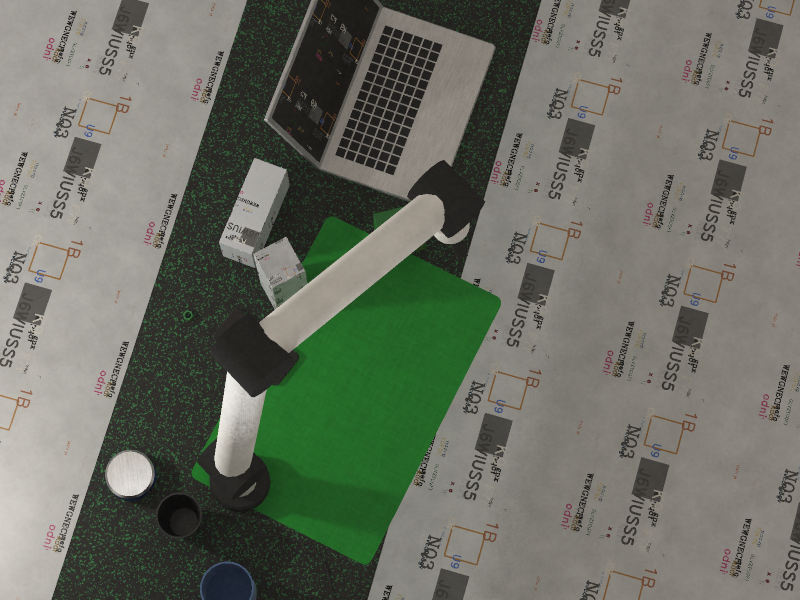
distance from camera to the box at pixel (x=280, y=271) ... 345 cm.
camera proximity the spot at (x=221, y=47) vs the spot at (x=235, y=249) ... The spot at (x=235, y=249).
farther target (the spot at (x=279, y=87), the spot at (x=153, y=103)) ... The spot at (x=153, y=103).
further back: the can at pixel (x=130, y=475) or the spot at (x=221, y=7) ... The spot at (x=221, y=7).
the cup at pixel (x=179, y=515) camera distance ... 355 cm.
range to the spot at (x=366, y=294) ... 365 cm.
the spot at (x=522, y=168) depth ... 442 cm.
